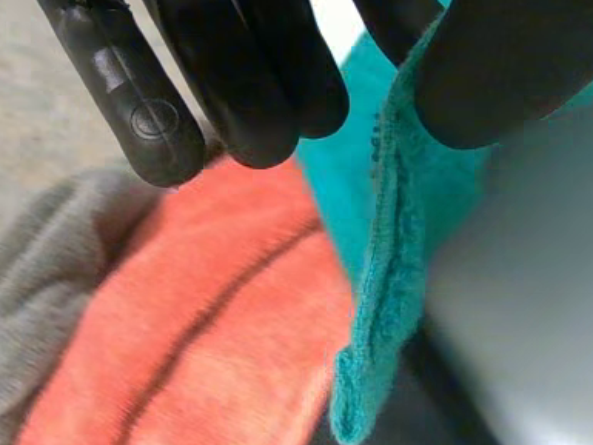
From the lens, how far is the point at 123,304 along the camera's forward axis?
278 millimetres

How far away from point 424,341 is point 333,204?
0.082m

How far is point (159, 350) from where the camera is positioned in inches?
10.27

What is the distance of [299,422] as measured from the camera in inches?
8.81

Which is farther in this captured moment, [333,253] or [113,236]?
[113,236]

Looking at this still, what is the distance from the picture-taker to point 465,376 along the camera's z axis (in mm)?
225

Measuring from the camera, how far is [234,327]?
26.8cm

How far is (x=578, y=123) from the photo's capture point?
0.757 ft

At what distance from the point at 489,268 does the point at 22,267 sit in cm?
21.6

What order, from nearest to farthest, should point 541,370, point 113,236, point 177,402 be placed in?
point 541,370 < point 177,402 < point 113,236

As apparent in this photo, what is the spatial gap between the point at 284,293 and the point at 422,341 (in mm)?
65

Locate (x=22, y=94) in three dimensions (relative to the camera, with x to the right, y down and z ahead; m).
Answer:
(-0.262, -0.123, 0.583)

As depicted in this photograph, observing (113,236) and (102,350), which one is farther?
(113,236)

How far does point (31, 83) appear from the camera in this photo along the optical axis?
583mm

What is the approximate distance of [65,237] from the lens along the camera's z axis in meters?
0.305

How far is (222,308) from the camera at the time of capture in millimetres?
274

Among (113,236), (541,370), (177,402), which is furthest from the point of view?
(113,236)

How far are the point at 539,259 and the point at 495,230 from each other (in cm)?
2.8

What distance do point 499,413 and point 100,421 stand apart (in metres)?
0.154

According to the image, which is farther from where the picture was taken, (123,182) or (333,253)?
(123,182)

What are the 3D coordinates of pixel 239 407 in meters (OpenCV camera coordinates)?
(-0.022, 0.071, 0.240)

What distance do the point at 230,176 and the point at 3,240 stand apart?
0.407ft

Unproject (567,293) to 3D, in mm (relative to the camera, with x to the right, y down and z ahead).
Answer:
(93, 24, 204)
